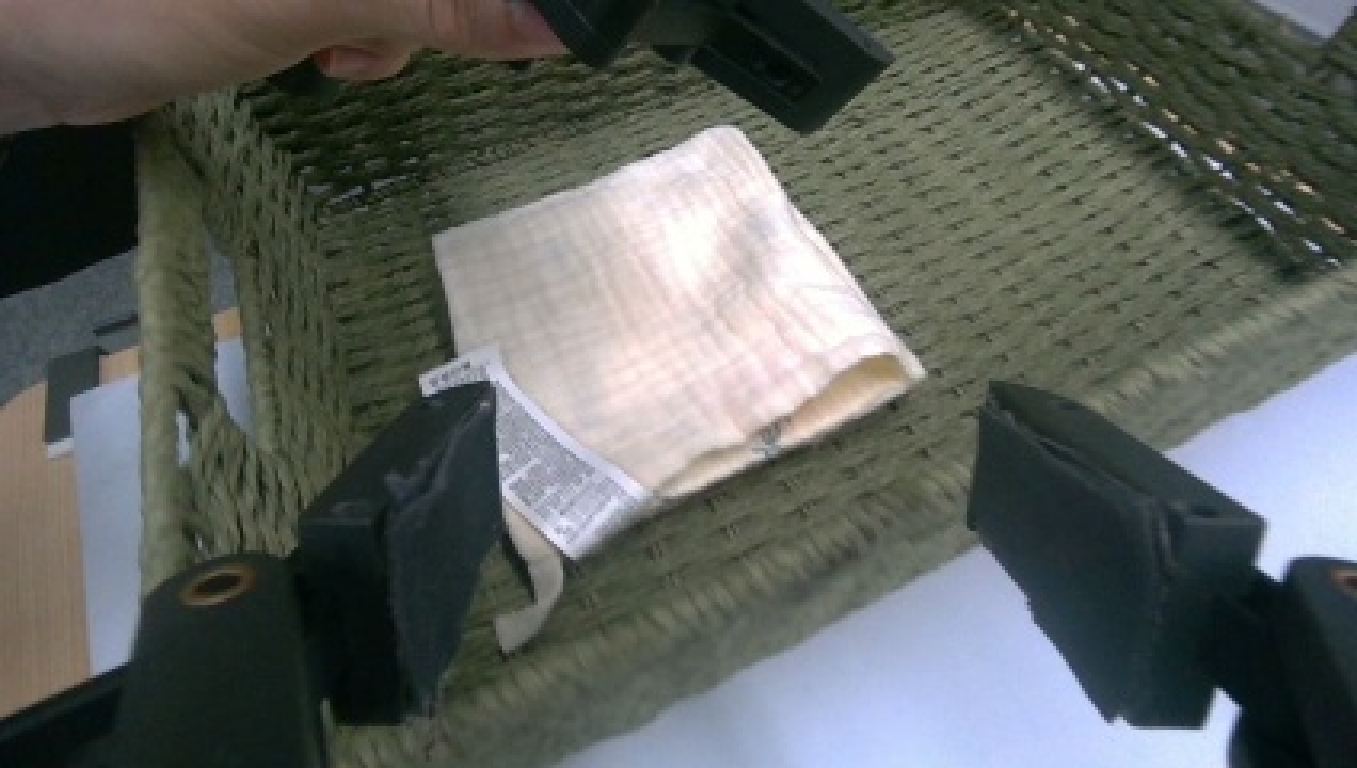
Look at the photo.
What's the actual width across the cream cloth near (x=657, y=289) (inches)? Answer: Approximately 5.0 inches
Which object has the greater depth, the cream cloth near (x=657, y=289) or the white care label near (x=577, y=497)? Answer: The cream cloth
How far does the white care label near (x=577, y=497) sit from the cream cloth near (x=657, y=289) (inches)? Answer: Approximately 3.4 inches
